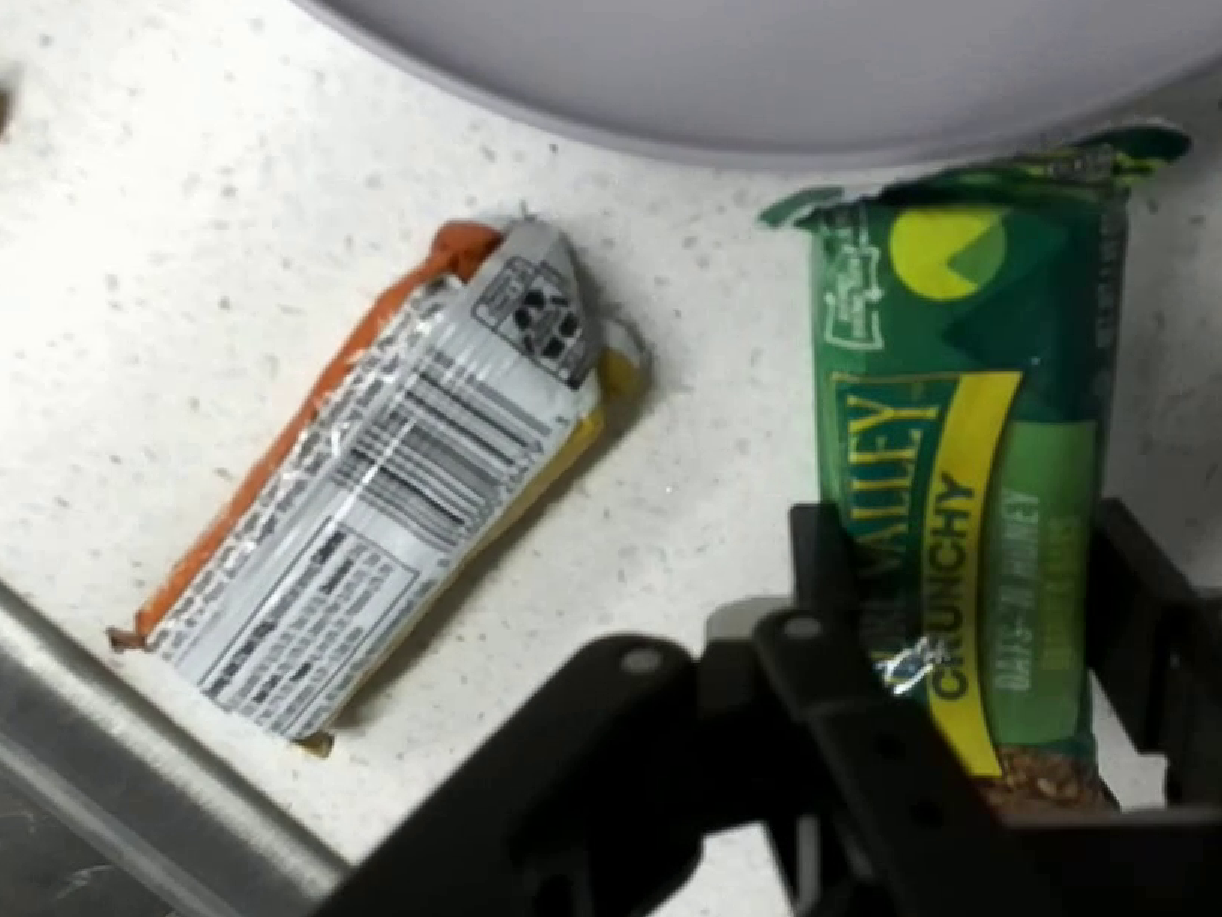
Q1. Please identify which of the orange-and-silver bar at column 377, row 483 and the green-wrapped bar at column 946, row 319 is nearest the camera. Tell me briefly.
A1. The green-wrapped bar is nearer the lens.

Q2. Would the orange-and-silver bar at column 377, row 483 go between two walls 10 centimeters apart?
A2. Yep

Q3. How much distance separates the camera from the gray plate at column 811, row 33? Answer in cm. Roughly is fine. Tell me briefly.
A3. The gray plate at column 811, row 33 sits about 18 centimeters away.

